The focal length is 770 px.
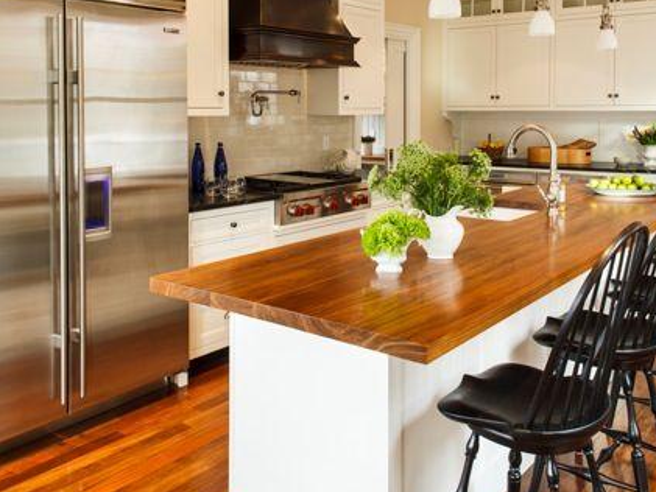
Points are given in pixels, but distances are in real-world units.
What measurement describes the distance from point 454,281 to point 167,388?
211 centimetres

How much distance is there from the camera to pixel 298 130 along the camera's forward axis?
17.5ft

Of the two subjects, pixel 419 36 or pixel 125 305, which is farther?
pixel 419 36

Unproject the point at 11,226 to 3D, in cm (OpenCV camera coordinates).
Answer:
(-120, -7, 299)

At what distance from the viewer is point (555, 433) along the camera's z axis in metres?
1.86

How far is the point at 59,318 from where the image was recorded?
3.19m

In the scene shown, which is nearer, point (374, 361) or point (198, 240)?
point (374, 361)

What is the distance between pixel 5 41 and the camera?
2910 mm

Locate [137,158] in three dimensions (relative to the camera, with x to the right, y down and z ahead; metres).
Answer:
(-0.83, -0.38, 3.40)

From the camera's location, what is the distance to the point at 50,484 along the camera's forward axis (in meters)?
2.90

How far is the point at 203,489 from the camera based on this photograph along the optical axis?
9.31 ft

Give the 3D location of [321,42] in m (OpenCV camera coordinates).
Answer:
(-0.04, -1.24, 4.68)

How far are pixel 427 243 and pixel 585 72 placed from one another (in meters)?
4.39

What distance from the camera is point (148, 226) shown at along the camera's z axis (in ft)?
11.5

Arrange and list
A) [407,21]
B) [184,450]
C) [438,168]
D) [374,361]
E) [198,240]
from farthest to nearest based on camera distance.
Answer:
[407,21] > [198,240] > [184,450] > [438,168] > [374,361]

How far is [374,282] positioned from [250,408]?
0.61 m

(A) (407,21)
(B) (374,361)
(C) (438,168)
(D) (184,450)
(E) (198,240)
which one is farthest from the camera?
(A) (407,21)

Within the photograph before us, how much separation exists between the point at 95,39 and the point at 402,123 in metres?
3.78

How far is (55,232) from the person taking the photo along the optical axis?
311 centimetres

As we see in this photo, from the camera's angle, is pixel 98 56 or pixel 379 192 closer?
pixel 379 192

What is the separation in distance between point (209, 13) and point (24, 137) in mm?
1524

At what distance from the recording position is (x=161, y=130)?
3.47 m

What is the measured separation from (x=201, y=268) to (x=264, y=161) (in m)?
2.78
